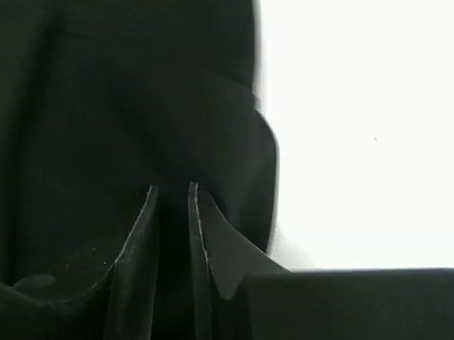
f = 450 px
Question: Are the gripper fingertips closer than 40 millimeters to the trousers seen at (29, 64)? (yes/no)
Answer: No.

